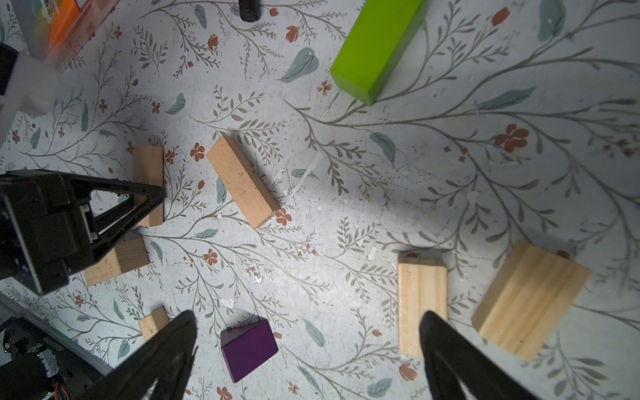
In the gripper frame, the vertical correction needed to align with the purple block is 0.109 m down.
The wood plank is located 0.092 m from the end effector's fingertips.
